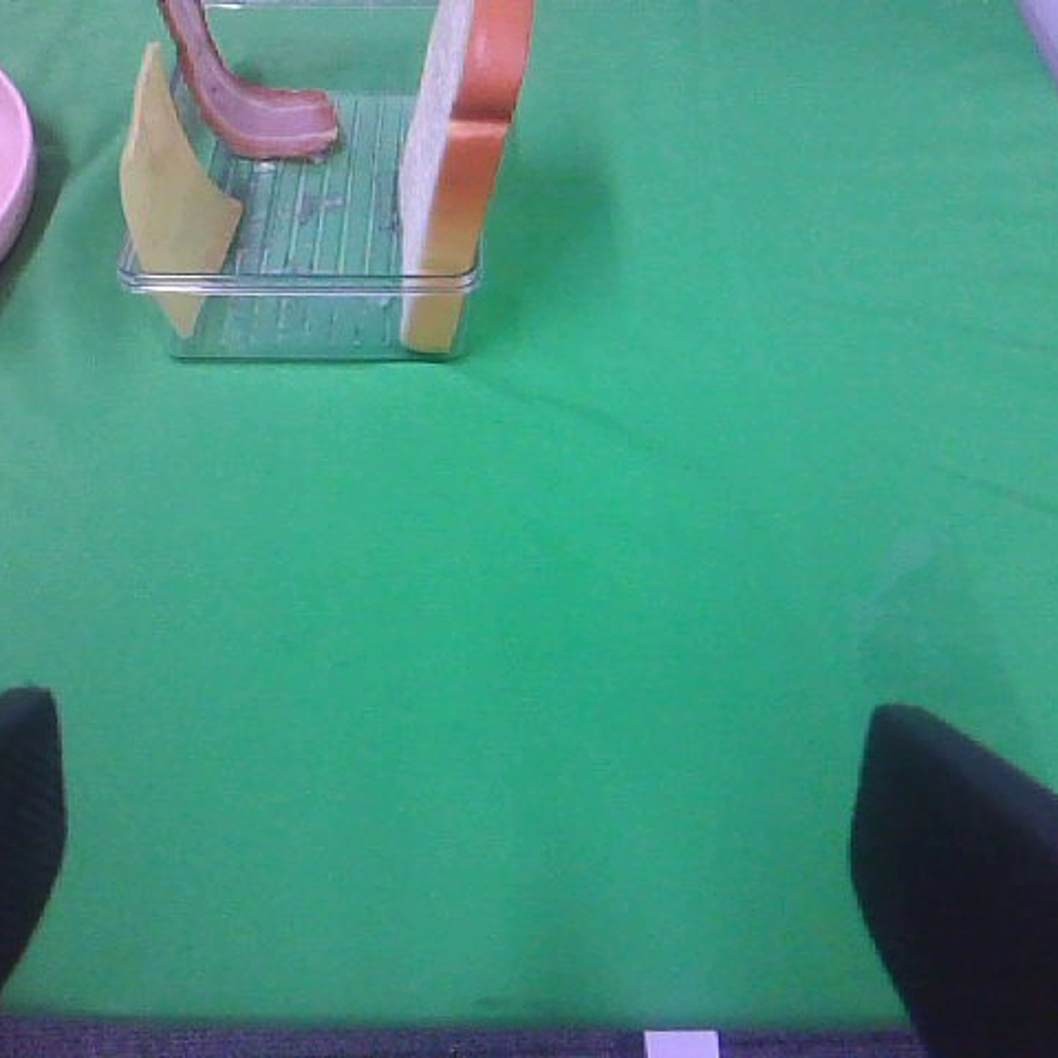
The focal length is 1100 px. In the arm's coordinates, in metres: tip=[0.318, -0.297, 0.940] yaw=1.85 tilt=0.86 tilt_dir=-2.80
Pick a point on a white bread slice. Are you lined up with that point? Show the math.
White bread slice: at (477, 56)
Going straight down, the gripper lands at: (499, 966)
Error right in the image ≈ -0.003 m
Error up in the image ≈ 0.252 m
Image right, in the arm's axes = (cos(yaw), sin(yaw)) = (cos(1.85), sin(1.85)) = (-0.276, 0.961)
Image up, in the arm's axes = (-sin(yaw), cos(yaw)) = (-0.961, -0.276)
Move = error right * image right + error up * image up = -0.003 * (-0.276, 0.961) + 0.252 * (-0.961, -0.276) = (-0.241, -0.072) m
New position = tip + move = (0.318, -0.297) + (-0.241, -0.072) = (0.077, -0.369) m
Distance to move = sqrt((-0.241)^2 + (-0.072)^2) = 0.252 m
Lined up (within 0.02 m)? 0.252 >= 0.02, so no
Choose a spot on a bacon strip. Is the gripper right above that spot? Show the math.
Bacon strip: at (261, 122)
Going straight down, the gripper lands at: (499, 966)
Error right in the image ≈ -0.105 m
Error up in the image ≈ 0.359 m
Image right, in the arm's axes = (cos(yaw), sin(yaw)) = (cos(1.85), sin(1.85)) = (-0.276, 0.961)
Image up, in the arm's axes = (-sin(yaw), cos(yaw)) = (-0.961, -0.276)
Move = error right * image right + error up * image up = -0.105 * (-0.276, 0.961) + 0.359 * (-0.961, -0.276) = (-0.316, -0.200) m
New position = tip + move = (0.318, -0.297) + (-0.316, -0.200) = (0.002, -0.497) m
Distance to move = sqrt((-0.316)^2 + (-0.200)^2) = 0.374 m
Lined up (within 0.02 m)? 0.374 >= 0.02, so no
